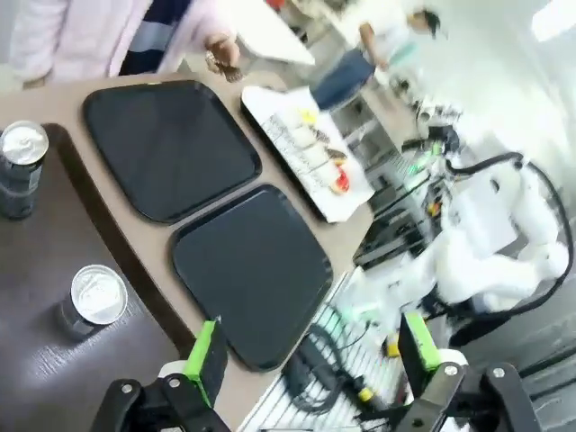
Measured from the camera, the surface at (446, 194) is 2.65 m away.
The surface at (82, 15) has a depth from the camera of 0.38 m.
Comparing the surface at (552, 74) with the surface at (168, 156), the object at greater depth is the surface at (552, 74).
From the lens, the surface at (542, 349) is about 2.21 m away.
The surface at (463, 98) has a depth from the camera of 3.14 m.
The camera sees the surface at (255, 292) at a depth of 0.53 m.
